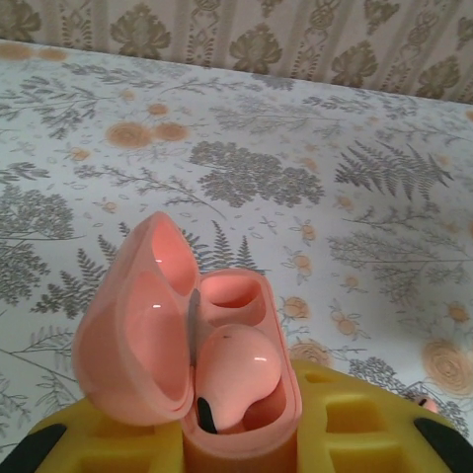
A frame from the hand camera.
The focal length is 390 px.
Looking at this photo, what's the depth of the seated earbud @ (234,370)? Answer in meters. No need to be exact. Looks like 0.06 meters.
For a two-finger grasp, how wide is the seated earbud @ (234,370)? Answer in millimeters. About 14 millimeters, judging by the image.
